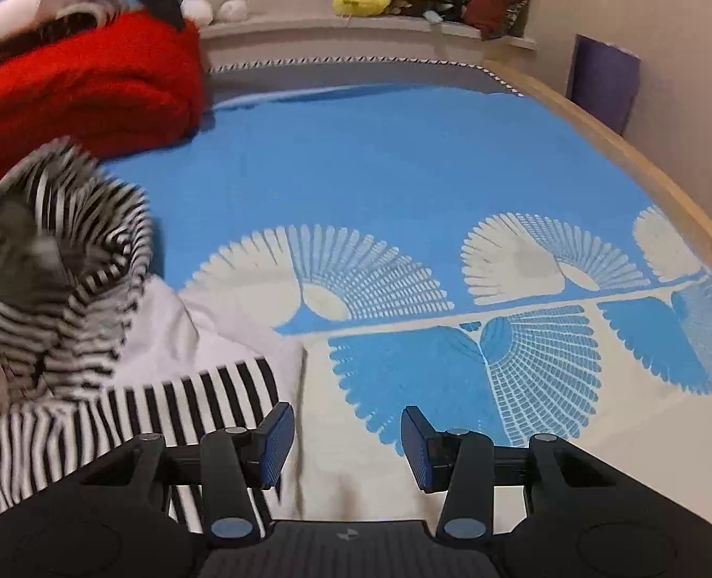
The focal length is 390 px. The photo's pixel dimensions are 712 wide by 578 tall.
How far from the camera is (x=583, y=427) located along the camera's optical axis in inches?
10.81

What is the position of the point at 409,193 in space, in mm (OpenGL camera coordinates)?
(69, 124, -501)

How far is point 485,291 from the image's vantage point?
0.381 m

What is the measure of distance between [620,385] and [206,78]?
108.1 centimetres

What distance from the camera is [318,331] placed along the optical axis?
34.2cm

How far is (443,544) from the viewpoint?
2.06 inches

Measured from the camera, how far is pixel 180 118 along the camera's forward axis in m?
0.582

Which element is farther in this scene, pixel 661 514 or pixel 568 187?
pixel 568 187

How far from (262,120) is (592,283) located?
59.4 cm

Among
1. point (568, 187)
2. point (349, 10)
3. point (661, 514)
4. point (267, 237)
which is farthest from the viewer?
point (349, 10)

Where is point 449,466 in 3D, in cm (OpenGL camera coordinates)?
(2.3, -4.3, -8.8)

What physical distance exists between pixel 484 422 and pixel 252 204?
366mm

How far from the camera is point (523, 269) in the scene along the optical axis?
407 mm

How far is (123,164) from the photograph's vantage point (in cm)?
57.3

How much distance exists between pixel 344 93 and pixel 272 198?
16.31 inches

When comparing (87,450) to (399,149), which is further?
(399,149)

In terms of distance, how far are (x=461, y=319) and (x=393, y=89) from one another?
644mm

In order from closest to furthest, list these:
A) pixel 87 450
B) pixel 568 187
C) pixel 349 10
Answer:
1. pixel 87 450
2. pixel 568 187
3. pixel 349 10

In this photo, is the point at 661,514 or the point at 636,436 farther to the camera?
the point at 636,436

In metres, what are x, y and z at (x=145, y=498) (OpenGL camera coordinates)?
(-0.039, -0.038, -0.058)

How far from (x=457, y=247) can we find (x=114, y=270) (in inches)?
14.56

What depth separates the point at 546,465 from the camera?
0.072 m

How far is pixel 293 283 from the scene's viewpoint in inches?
15.06
